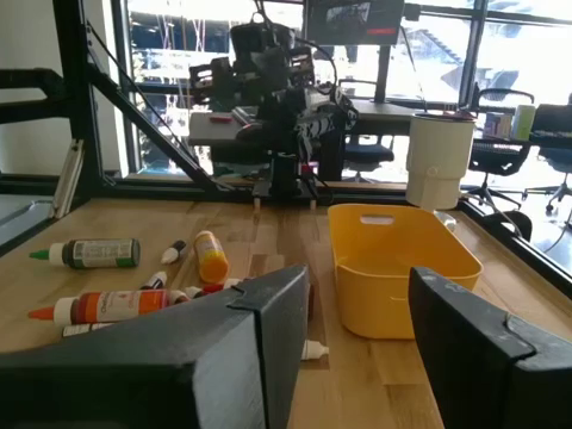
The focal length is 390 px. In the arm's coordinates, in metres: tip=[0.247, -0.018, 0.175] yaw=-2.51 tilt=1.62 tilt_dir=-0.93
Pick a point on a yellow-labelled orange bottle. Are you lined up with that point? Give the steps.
Yellow-labelled orange bottle: at (212, 257)
Going straight down, the gripper lands: below the picture
Offset right in the picture ≈ -0.139 m
Offset up in the picture ≈ 0.320 m
Picture right, in the arm's axes = (cos(yaw), sin(yaw)) = (cos(-2.51), sin(-2.51)) = (-0.807, -0.590)
Picture up, in the arm's axes = (-sin(yaw), cos(yaw)) = (0.590, -0.807)
Move = offset right * picture right + offset up * picture up = -0.139 * (-0.807, -0.590) + 0.320 * (0.590, -0.807) = (0.301, -0.176) m
Target = tip + move = (0.247, -0.018) + (0.301, -0.176) = (0.548, -0.194) m
Length of the move = sqrt(0.301^2 + (-0.176)^2) = 0.349 m
Lined up (within 0.02 m)? 0.349 >= 0.02, so no
